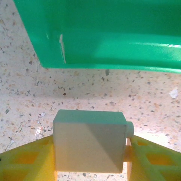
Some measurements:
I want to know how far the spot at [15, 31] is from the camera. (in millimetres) Close to 115 mm.
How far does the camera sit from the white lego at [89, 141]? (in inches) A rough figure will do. Roughly 3 in from the viewpoint.
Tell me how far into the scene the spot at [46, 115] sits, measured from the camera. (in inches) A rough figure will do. The depth is 5 in.
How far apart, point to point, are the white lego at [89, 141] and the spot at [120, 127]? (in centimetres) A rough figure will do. My estimate is 2 cm.
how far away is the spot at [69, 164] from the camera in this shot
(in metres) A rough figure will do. Roughly 0.08 m.
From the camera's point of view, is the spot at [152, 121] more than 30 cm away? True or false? False.
